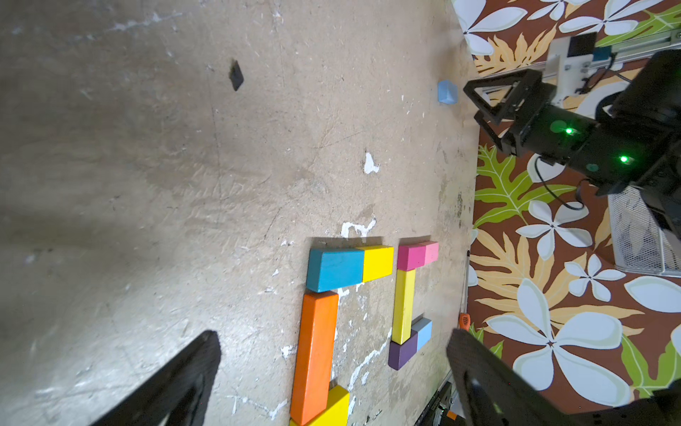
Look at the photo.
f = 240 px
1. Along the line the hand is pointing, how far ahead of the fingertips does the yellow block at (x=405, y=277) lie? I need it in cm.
17.8 cm.
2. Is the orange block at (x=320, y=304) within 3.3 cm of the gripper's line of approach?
No.
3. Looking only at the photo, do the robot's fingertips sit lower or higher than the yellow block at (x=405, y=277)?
Lower.
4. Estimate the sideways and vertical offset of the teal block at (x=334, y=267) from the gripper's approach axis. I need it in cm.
Left: 0.3 cm, down: 4.0 cm.
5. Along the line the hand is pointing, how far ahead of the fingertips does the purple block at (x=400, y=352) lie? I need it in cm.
13.4 cm.
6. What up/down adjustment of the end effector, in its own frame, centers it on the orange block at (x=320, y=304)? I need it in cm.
Down: 5.8 cm.
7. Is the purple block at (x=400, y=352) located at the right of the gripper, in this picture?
Yes.
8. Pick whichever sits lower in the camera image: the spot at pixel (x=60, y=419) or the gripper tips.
The spot at pixel (x=60, y=419).
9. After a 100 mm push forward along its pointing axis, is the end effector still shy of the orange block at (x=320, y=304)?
No.
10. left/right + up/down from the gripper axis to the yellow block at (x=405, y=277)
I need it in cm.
Right: 8.8 cm, down: 12.6 cm.
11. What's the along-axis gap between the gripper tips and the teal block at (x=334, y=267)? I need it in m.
0.093 m.
